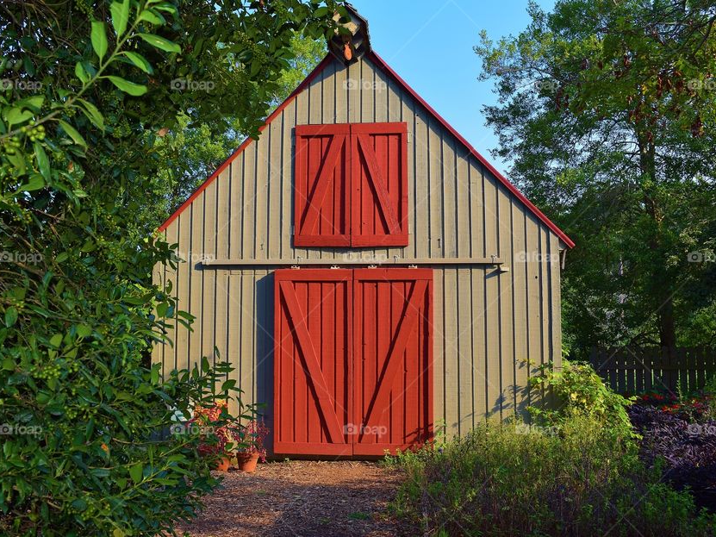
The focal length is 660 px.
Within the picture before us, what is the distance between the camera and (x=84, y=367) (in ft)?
6.71

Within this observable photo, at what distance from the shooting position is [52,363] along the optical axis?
74.7 inches

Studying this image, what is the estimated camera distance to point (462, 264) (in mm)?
8764

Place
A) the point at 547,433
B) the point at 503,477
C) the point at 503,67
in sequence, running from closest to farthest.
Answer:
the point at 503,477 < the point at 547,433 < the point at 503,67

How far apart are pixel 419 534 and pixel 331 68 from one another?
20.9 ft

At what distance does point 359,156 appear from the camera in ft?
29.5

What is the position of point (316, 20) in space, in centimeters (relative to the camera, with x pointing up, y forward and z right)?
(130, 346, -22)

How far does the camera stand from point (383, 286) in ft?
28.8

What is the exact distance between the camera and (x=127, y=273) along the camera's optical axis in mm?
2604

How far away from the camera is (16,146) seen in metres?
1.54

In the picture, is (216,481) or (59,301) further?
(216,481)

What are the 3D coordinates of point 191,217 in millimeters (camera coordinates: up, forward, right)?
(702, 9131, -2298)

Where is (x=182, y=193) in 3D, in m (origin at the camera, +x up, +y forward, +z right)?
(2.53, 22.29, -5.93)

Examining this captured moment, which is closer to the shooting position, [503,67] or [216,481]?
[216,481]

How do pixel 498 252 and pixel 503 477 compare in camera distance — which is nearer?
pixel 503 477

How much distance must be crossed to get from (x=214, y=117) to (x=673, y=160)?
54.3 ft

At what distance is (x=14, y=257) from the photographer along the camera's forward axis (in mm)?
2047

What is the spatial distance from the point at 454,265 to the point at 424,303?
0.64 meters

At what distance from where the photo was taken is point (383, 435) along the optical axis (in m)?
8.57

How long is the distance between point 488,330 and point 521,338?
43cm

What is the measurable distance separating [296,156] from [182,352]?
10.3 ft

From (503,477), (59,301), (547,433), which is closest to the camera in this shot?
(59,301)

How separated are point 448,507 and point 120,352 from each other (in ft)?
11.5
